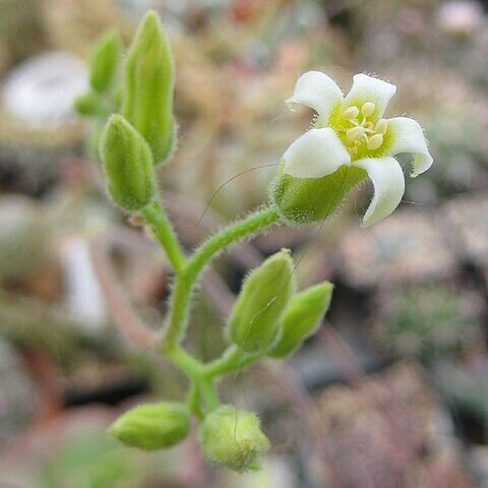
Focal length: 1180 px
- Let me know the length of the elongated bud at (150, 86).
- 0.5 inches
- what depth is the elongated bud at (150, 86) at
Options: 0.7 inches | 2.1 inches | 1.2 inches | 3.6 inches
- 3.6 inches
